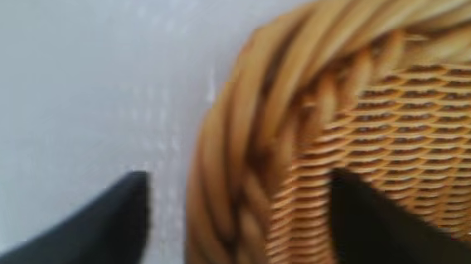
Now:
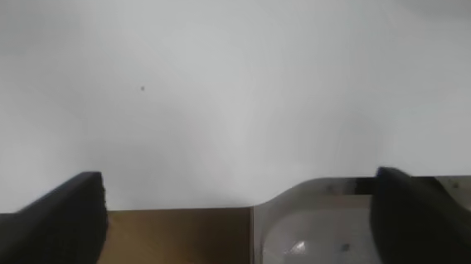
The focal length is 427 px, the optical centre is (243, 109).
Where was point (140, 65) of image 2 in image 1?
out of view
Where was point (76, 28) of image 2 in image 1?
out of view
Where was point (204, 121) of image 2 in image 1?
out of view
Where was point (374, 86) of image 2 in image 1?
out of view
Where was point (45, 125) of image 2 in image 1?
out of view
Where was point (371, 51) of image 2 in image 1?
out of view
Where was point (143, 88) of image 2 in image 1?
out of view
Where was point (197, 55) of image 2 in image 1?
out of view
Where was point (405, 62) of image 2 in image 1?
out of view
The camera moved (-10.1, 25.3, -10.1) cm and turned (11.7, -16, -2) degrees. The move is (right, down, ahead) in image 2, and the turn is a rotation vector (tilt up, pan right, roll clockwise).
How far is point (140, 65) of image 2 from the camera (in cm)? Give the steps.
Match in image 1: out of view, so can't triangulate
Estimated depth ≈ 30.4 cm
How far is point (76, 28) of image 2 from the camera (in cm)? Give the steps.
Match in image 1: out of view, so can't triangulate
Estimated depth ≈ 29.6 cm
